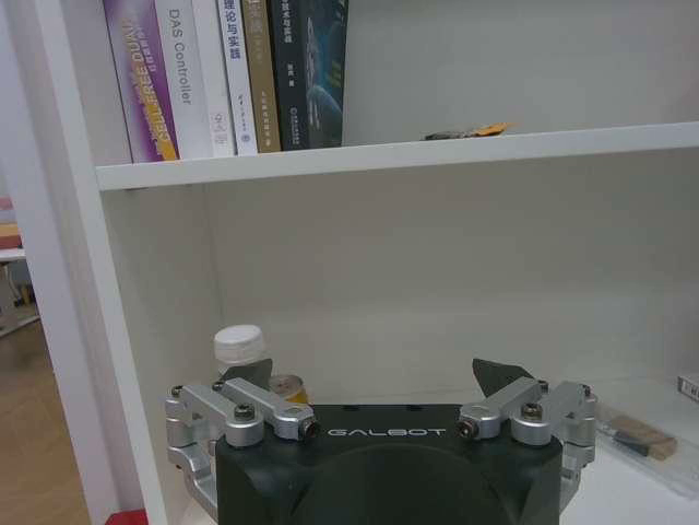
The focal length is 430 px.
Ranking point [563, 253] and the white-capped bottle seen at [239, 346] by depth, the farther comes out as point [563, 253].
